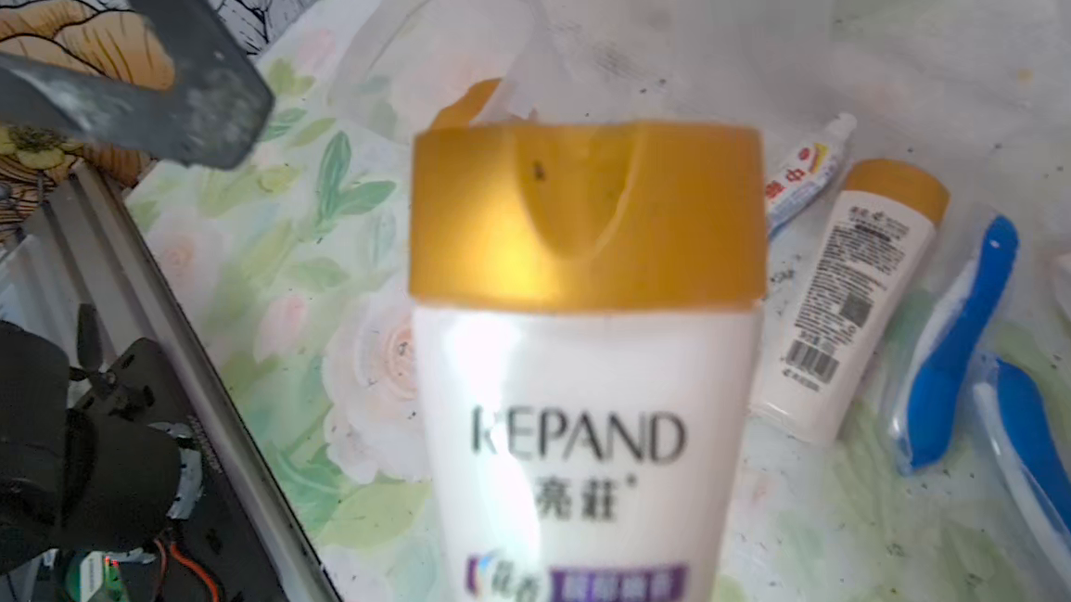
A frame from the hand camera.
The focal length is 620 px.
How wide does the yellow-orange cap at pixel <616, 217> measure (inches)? 0.7
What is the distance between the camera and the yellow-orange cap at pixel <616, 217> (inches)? 2.5
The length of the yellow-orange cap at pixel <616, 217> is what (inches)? 1.5
